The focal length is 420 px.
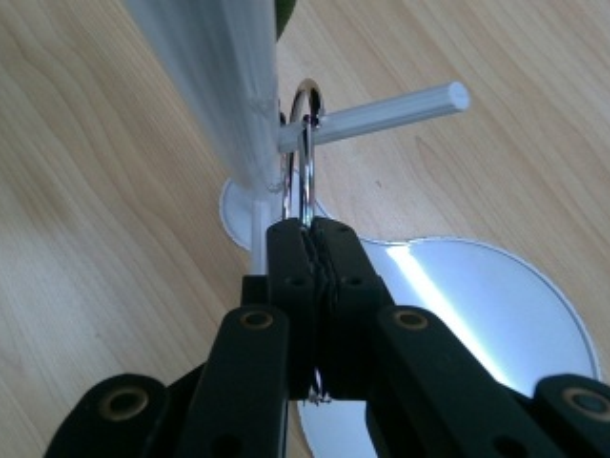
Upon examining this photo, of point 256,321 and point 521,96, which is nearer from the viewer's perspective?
point 256,321

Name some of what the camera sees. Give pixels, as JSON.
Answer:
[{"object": "metal ring", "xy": [305, 144]}]

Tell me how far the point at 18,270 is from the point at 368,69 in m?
0.262

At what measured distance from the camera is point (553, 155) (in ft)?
0.880

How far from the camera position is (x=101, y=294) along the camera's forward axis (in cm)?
25.4

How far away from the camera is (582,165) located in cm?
26.8

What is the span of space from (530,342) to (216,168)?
0.214m

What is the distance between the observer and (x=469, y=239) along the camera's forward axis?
251 mm

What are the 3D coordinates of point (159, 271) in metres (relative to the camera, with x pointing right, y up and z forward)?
(-0.093, -0.027, 0.256)

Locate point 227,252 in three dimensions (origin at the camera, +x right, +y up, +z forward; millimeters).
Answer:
(-49, -15, 258)

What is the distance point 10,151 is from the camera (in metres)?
0.261

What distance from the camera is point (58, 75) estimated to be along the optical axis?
0.875 feet

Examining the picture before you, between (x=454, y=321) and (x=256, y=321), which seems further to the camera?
(x=454, y=321)

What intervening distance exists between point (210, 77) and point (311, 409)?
0.214 meters

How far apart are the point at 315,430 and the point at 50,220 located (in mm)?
211

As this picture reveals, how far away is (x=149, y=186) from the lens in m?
0.261

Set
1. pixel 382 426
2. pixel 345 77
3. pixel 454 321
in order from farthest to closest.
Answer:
1. pixel 345 77
2. pixel 454 321
3. pixel 382 426

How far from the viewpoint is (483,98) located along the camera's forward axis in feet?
0.888
